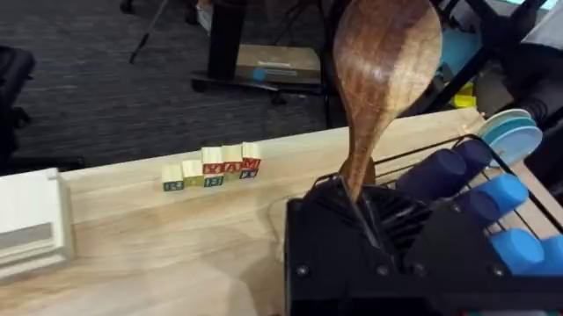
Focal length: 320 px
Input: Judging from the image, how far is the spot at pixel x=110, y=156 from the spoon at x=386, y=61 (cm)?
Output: approximately 157.0 centimetres
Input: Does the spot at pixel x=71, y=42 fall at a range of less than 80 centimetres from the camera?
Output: no
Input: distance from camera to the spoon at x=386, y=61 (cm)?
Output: approximately 18.5 centimetres
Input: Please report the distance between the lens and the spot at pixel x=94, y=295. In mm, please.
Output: approximately 397 millimetres
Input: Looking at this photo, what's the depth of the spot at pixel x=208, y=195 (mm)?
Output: approximately 515 millimetres
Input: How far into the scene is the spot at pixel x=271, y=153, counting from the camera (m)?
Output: approximately 0.598 metres
